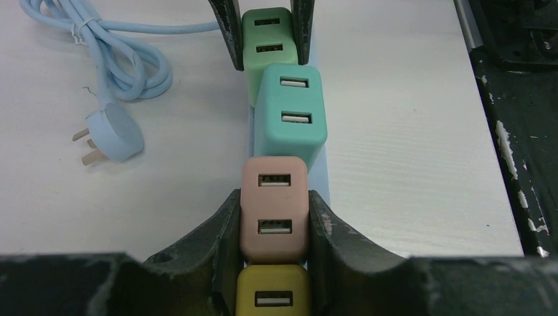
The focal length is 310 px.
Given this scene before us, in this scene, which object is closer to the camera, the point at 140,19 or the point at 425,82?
the point at 425,82

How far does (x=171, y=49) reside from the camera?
0.882 ft

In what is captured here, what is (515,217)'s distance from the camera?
189 millimetres

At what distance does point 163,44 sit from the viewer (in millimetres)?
272

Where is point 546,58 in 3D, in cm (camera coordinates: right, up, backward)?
(21.4, 7.9, -24.4)

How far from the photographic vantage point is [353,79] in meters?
0.247

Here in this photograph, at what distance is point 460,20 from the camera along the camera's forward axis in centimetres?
28.4

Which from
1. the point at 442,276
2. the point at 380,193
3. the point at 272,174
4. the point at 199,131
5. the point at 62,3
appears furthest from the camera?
the point at 62,3

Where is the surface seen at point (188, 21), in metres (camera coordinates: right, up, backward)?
(-0.084, 0.126, -0.287)

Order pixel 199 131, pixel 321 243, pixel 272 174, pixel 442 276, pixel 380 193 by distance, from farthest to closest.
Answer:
1. pixel 199 131
2. pixel 380 193
3. pixel 272 174
4. pixel 321 243
5. pixel 442 276

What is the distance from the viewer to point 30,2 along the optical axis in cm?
25.8

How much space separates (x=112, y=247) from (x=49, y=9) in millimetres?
236

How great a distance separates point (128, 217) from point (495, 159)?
0.245 meters

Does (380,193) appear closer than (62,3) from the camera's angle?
Yes

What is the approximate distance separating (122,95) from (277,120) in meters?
0.165

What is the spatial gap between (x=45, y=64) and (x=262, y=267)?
277mm

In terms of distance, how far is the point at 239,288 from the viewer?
10.2cm

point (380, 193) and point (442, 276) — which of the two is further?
point (380, 193)

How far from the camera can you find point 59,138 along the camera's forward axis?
0.226m

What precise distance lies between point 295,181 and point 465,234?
5.12 inches

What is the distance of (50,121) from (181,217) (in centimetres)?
13.6

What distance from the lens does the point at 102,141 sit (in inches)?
7.50

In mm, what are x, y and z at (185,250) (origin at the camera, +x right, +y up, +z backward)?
(-24, -24, -79)
